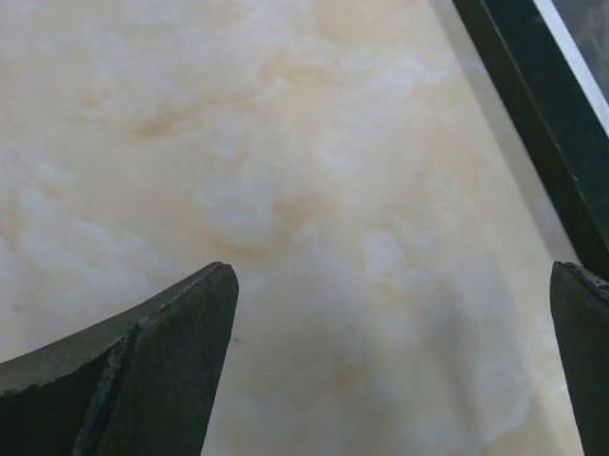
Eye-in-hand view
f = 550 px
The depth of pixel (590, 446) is 0.11 m.
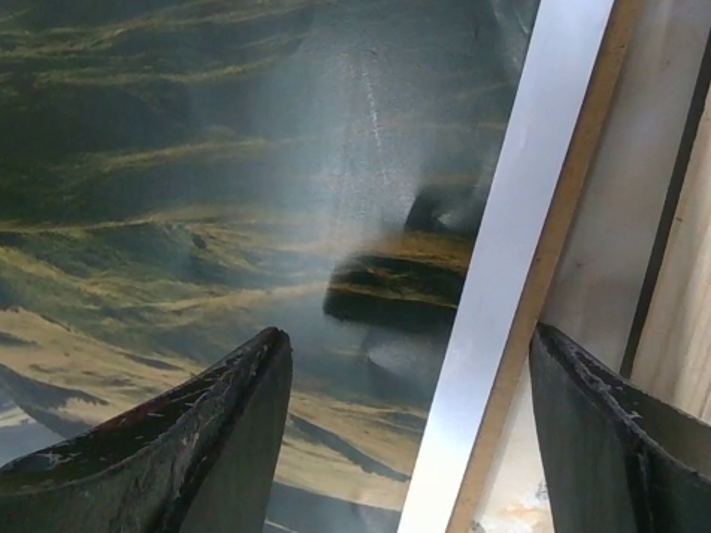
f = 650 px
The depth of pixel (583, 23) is 0.12 m.
